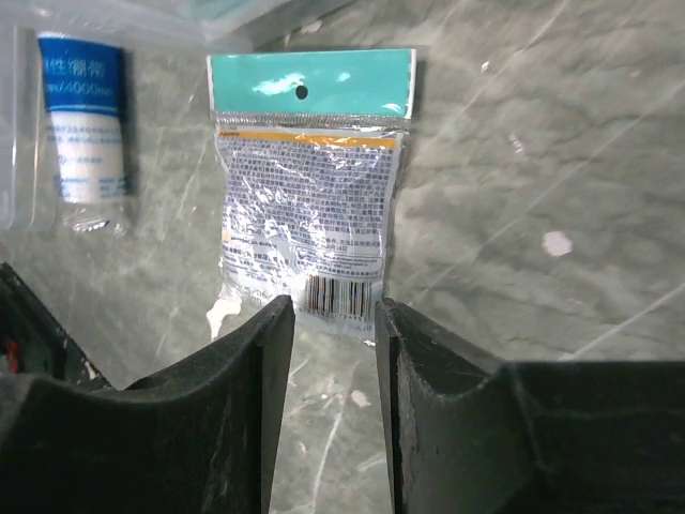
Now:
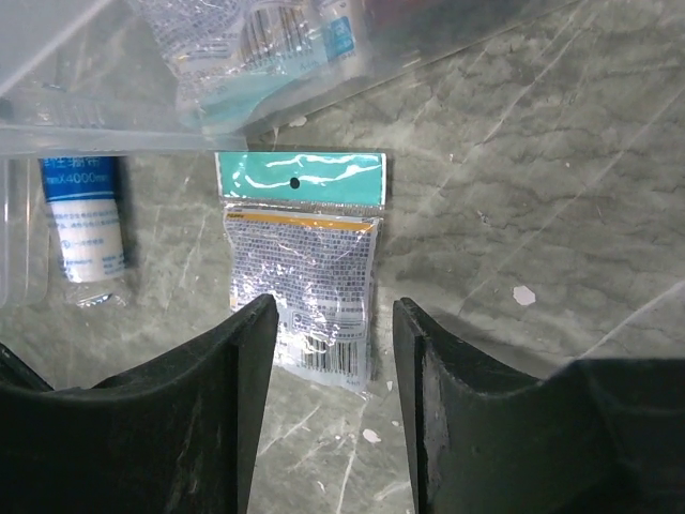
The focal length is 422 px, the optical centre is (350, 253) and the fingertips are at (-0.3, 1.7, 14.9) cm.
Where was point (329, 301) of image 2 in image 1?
[340, 233]
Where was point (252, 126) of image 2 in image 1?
[256, 26]
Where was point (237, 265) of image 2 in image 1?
[230, 191]
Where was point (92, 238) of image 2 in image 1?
[90, 155]
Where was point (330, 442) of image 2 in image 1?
[315, 401]
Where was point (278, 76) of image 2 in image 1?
out of view
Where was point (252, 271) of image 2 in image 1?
[248, 199]
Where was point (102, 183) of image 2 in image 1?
[104, 97]
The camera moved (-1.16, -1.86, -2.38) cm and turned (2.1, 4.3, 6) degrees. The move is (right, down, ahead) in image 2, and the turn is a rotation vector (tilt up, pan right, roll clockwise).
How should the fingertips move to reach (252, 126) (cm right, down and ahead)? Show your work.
Same point in image 1: (256, 26)
Lens distortion: small
Corrected for the turn = (256, 26) rotated by (-2.1, -4.3, -6) degrees = (202, 54)
Shift in y = 54 - 126 = -72 px
Pixels from centre = 54 - 253 = -199 px
Depth = (focal length * move down - pixels from centre * move ahead) / shift = (422 * (-1.86) - (-199) * (-2.38)) / (-72) = (-784.92 - 473.62) / (-72) = -1258.54 / (-72) = 17.5 cm
Right of the camera = (x - centre x) * depth / focal length = (252 - 350) * 17.5 / 422 = -4.1 cm
Down from the camera = (y - centre y) * depth / focal length = (126 - 253) * 17.5 / 422 = -5.3 cm
From the fingertips = (right, down, depth) - fingertips = (-4.1, -5.3, 17.5) - (-0.3, 1.7, 14.9) = (-3.8, -7.0, 2.6) cm
Between the fingers? no
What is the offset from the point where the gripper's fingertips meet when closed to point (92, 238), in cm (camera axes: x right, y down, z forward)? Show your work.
Same point in image 1: (90, 155)
Lens distortion: small
Corrected for the turn = (90, 155) rotated by (-2.1, -4.3, -6) degrees = (38, 197)
Shift in x = 38 - 92 = -54 px
Pixels from centre = 38 - 350 = -312 px
Depth = (focal length * move right - pixels from centre * move ahead) / shift = (422 * (-1.16) - (-312) * (-2.38)) / (-54) = (-489.52 - 742.56) / (-54) = -1232.08 / (-54) = 22.8 cm
Right of the camera ~ -14.1 cm
Down from the camera ~ -0.9 cm
From the fingertips = (right, down, depth) - fingertips = (-14.1, -0.9, 22.8) - (-0.3, 1.7, 14.9) = (-13.8, -2.6, 7.9) cm
Between the fingers? no
